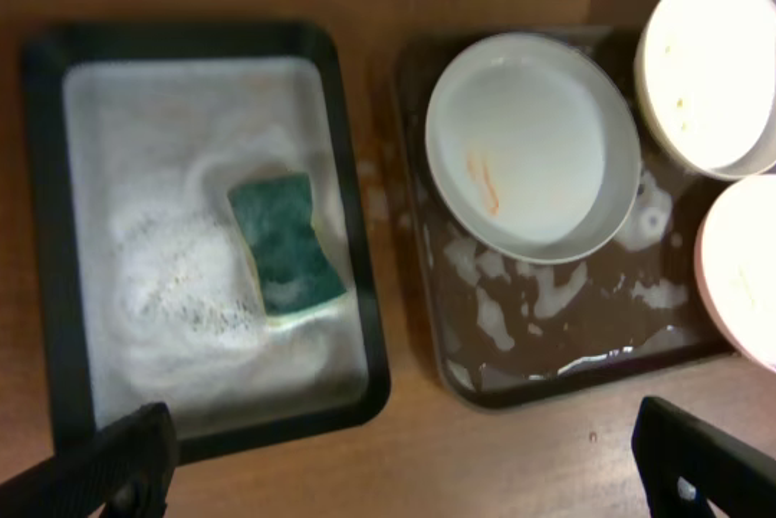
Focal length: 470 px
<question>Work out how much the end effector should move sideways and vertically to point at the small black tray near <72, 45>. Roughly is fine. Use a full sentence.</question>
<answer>For the TCP to aim directly at the small black tray near <72, 45>, the required in-plane correction is 0.21 meters left and 0.07 meters up.</answer>
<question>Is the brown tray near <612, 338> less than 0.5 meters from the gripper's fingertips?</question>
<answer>yes</answer>
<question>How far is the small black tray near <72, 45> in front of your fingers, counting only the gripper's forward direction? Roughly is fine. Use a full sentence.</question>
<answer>Along where the gripper points, the separation between its tips and the small black tray near <72, 45> is 0.25 meters.</answer>
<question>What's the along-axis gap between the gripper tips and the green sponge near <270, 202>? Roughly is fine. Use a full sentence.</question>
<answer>The fingertips would come level with the green sponge after a forward move of 0.21 meters.</answer>
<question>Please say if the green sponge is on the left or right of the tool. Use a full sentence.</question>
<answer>The lateral correction needed for the green sponge is to the left.</answer>
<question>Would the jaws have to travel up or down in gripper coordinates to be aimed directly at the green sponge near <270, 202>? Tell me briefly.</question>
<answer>Move the gripper down.</answer>
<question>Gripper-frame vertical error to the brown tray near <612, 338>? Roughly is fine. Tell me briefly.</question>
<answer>It's 0.15 meters down.</answer>
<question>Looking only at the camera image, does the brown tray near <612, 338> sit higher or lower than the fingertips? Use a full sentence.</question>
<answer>In the camera image, the brown tray near <612, 338> appears higher than the fingertips.</answer>
